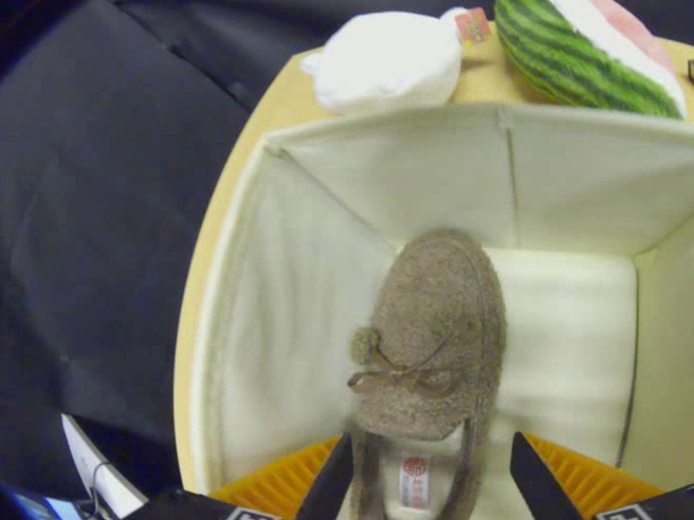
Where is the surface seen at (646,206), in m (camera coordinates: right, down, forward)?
(0.129, -0.033, 0.107)

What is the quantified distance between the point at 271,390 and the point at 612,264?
0.219 meters

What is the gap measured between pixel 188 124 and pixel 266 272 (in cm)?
74.8

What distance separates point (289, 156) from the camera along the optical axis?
14.8 cm

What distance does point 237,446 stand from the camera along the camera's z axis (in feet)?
0.367

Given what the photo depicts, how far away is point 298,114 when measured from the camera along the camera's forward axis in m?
0.405

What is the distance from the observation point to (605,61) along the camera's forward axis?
0.473 ft

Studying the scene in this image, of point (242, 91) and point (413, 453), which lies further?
point (242, 91)

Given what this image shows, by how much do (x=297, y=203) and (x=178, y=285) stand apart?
2.491 feet

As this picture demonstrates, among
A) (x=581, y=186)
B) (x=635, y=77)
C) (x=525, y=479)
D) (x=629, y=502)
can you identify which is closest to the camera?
(x=629, y=502)

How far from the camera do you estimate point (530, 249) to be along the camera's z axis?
7.90 inches

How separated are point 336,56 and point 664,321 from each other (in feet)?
1.137

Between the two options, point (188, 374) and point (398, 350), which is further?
point (188, 374)

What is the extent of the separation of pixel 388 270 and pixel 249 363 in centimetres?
12.8

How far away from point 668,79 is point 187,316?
1.758 ft

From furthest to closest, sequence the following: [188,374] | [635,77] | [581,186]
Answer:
1. [188,374]
2. [635,77]
3. [581,186]

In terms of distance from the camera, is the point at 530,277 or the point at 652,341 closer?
the point at 652,341

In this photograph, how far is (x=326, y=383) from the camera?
168 mm

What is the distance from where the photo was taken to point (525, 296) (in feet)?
0.643

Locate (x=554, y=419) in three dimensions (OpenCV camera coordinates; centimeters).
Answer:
(12.4, 11.4, 16.0)

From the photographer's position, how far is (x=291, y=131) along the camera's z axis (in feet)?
0.423

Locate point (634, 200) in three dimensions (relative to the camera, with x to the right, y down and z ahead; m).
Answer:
(0.120, -0.035, 0.107)

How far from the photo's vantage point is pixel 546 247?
191 mm
